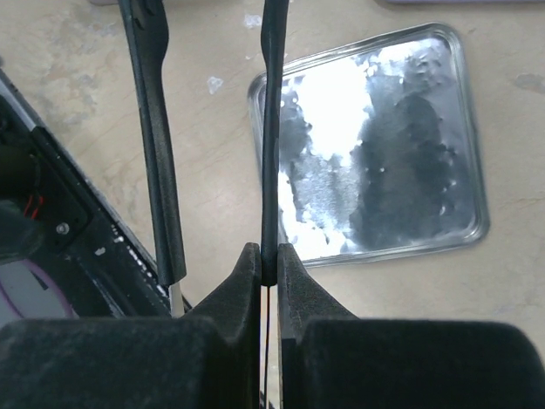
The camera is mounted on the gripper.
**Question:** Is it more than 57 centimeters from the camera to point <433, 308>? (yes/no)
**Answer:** No

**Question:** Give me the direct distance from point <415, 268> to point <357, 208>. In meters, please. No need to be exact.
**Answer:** 0.07 meters

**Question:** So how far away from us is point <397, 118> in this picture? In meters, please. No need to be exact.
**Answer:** 0.33 meters

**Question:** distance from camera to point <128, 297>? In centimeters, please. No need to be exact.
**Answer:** 42 centimeters

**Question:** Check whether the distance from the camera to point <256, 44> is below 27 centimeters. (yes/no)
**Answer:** No

